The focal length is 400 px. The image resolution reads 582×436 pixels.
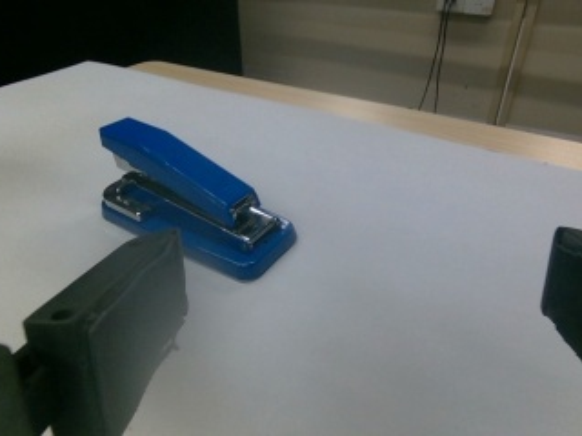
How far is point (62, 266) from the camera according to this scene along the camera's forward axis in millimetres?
242

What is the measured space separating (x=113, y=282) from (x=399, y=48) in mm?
1451

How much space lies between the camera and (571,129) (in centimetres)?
121.3

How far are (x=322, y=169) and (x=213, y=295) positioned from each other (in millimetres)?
140

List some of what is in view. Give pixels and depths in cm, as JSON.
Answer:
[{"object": "stapler", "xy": [193, 195], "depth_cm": 22.7}]

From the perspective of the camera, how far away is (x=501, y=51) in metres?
1.199

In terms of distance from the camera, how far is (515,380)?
0.160m

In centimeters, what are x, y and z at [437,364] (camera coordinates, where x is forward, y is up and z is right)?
(17.0, -6.5, 6.5)

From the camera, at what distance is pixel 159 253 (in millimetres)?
83

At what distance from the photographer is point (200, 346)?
0.189m

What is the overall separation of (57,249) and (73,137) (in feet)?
0.560

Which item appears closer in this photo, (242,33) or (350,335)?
(350,335)

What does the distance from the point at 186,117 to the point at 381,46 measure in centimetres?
115.5

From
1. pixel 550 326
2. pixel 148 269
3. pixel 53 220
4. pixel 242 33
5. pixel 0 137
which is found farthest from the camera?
pixel 242 33

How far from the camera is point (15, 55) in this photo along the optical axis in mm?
825

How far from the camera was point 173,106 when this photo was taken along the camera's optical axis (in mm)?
430

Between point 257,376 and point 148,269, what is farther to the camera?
point 257,376

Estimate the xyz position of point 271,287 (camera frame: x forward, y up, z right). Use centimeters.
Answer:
(21.4, -3.8, -1.0)
